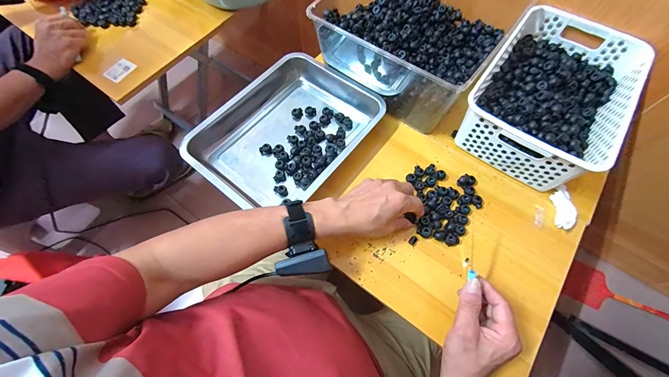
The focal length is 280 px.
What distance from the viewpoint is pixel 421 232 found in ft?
1.482

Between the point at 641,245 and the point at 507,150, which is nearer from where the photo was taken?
the point at 507,150

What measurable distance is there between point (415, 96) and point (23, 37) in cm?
115.7

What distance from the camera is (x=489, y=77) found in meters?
0.528

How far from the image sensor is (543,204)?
0.474 metres

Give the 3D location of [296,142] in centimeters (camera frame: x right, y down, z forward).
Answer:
(-7.1, -8.5, 52.7)

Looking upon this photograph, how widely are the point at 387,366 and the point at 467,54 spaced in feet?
2.001

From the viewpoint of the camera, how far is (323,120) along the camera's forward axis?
548 millimetres

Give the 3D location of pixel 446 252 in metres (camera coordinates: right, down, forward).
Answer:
(0.175, 0.100, 0.446)

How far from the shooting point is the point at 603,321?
84.1 centimetres

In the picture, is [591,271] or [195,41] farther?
[591,271]

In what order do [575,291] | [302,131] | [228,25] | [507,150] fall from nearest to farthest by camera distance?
[507,150] → [302,131] → [575,291] → [228,25]

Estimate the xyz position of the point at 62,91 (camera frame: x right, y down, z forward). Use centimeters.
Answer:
(-61.8, -22.1, 64.5)

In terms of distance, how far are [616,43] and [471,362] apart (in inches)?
23.30

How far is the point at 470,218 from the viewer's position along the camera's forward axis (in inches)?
18.46

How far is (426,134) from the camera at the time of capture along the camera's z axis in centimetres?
54.4

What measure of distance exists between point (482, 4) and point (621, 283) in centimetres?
97.9

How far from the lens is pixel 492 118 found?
1.401 ft

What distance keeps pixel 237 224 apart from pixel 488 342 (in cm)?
32.2

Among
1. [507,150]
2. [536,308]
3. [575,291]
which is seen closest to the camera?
[536,308]

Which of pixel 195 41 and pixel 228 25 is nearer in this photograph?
pixel 195 41

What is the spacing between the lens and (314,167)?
0.497 m

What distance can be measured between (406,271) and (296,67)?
1.468 feet
